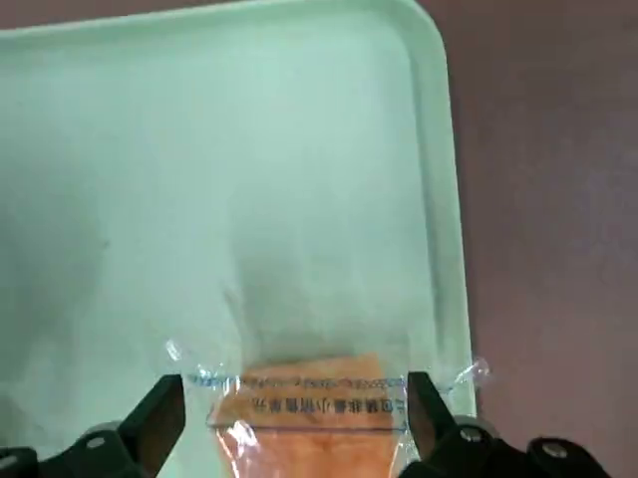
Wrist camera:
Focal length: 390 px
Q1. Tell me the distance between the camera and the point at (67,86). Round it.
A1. 17 centimetres

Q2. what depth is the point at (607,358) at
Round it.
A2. 20 centimetres

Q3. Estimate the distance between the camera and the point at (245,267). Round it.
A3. 19 centimetres

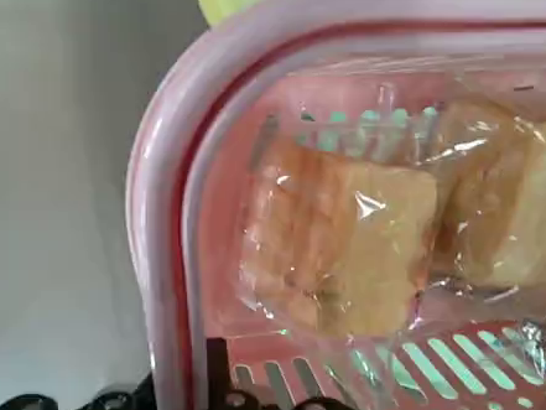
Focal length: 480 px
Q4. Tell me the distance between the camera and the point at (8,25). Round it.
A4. 73 centimetres

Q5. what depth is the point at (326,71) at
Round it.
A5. 23 centimetres

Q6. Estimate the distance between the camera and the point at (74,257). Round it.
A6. 73 centimetres

